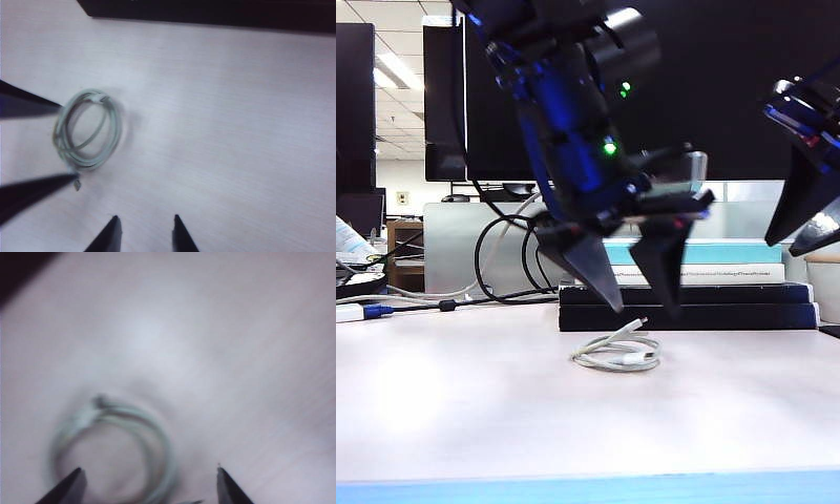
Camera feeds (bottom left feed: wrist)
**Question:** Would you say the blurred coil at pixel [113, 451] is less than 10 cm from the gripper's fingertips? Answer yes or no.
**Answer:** Yes

